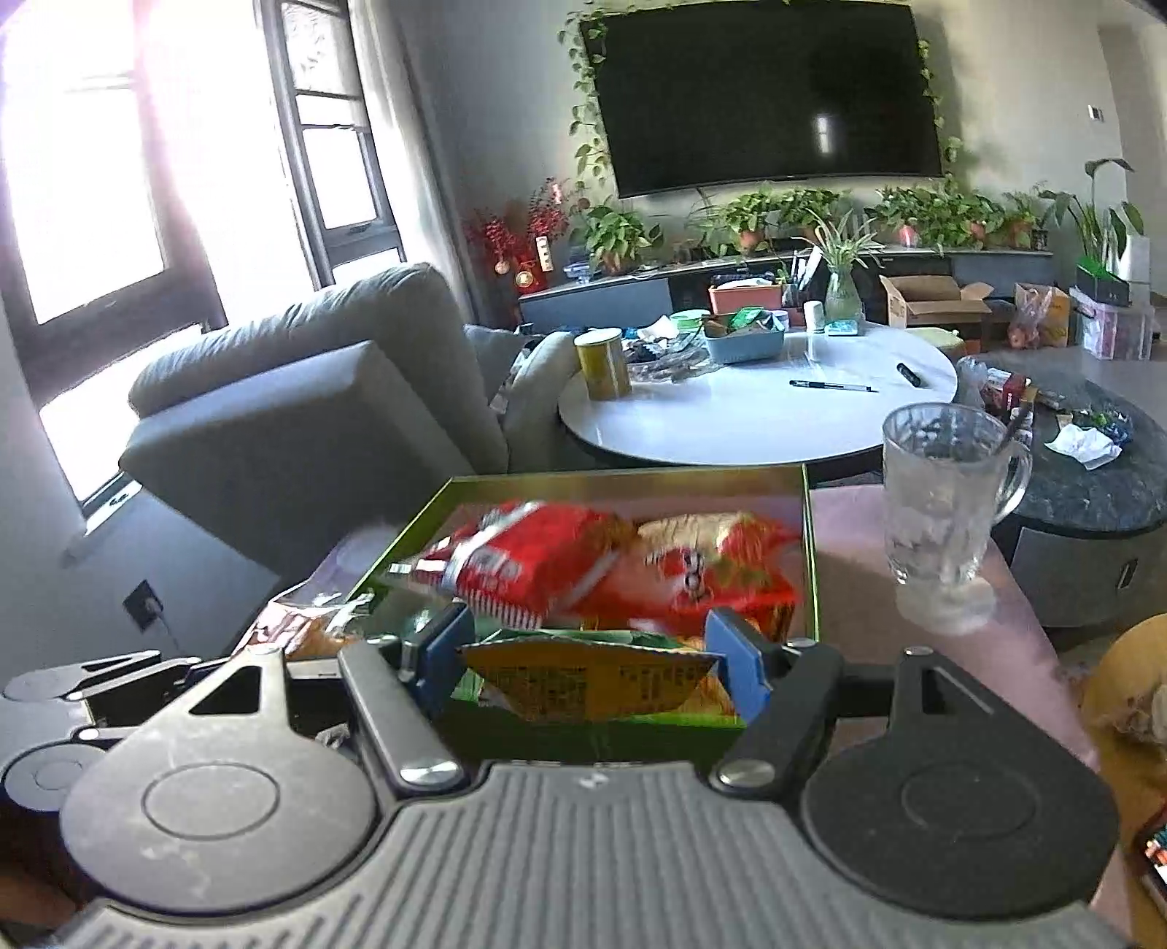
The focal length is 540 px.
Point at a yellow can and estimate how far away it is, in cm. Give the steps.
Position in the image: (602, 354)
Edge pixels: (597, 329), (608, 399)
Span in the image = √((608 − 597)² + (399 − 329)²) = 71 px
Physical span ≈ 12.7 cm
Distance = focal length × physical span / span in the image = 540 × 12.7 / 71 = 96.6 cm
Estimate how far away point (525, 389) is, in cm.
89.2
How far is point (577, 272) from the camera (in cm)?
228.2
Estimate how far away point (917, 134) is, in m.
1.74
